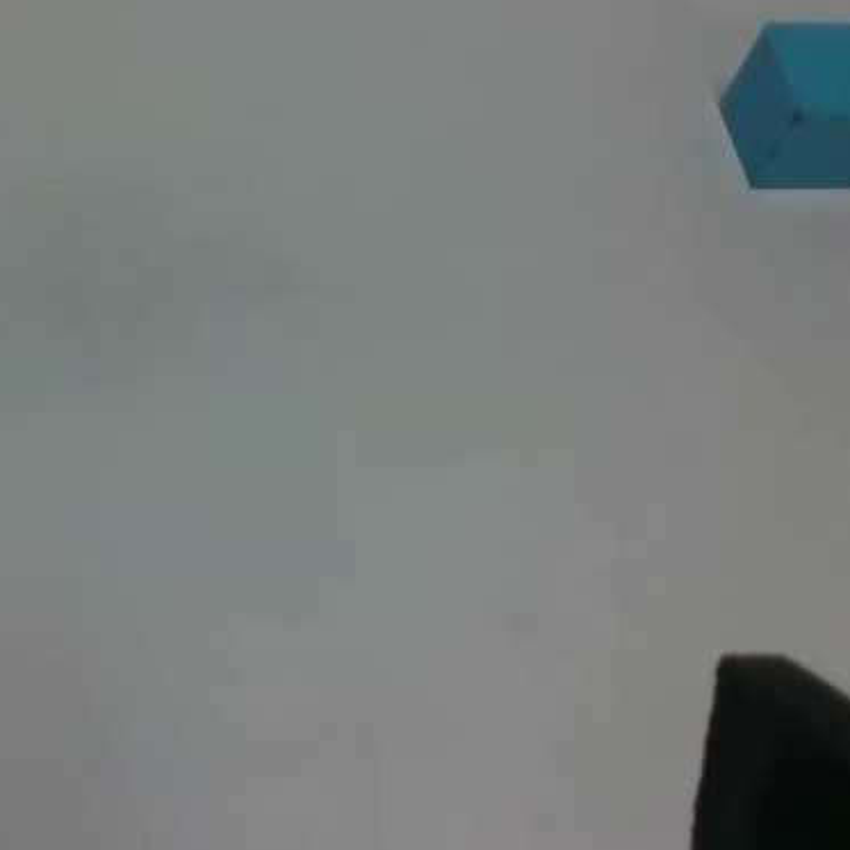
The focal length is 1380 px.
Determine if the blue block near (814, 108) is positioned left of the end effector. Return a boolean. false
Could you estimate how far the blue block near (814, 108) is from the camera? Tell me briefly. From where the picture was taken, the blue block near (814, 108) is about 40.1cm away.
